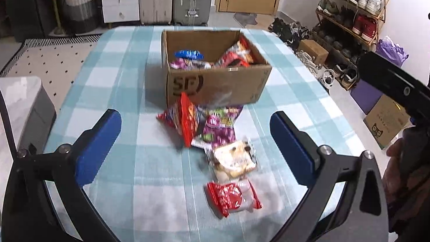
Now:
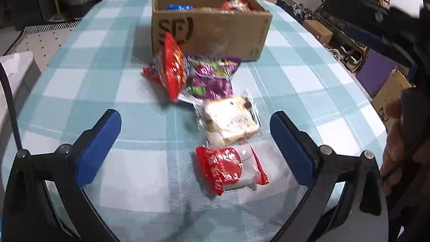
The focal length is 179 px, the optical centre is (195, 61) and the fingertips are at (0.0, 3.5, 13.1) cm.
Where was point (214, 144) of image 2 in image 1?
[221, 180]
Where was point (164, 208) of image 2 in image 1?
[183, 229]
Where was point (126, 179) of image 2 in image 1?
[153, 208]
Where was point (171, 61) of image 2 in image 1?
[186, 115]
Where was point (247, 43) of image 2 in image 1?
[249, 90]
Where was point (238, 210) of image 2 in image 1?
[239, 227]
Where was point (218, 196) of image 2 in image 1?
[224, 218]
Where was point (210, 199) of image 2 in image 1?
[219, 220]
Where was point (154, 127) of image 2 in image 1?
[171, 167]
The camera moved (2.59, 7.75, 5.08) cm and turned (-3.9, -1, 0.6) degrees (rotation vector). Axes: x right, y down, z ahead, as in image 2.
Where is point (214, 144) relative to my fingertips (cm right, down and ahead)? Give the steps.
In image 1: (221, 180)
Lens distortion: too large to triangulate
Depth ~ 21.9 cm
Right of the camera ~ 2.4 cm
Down from the camera ~ 11.1 cm
Offset = (right, down, depth) - fingertips = (2.4, 11.1, 21.9) - (0.0, 3.5, 13.1) = (2.4, 7.6, 8.8) cm
Would closing now pinch that exact spot? no
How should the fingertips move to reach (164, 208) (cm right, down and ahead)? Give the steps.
In image 1: (183, 229)
Lens distortion: too large to triangulate
Depth ~ 15.1 cm
Right of the camera ~ -3.5 cm
Down from the camera ~ 17.0 cm
Offset = (right, down, depth) - fingertips = (-3.5, 17.0, 15.1) - (0.0, 3.5, 13.1) = (-3.5, 13.5, 2.0) cm
Would closing now pinch that exact spot? no
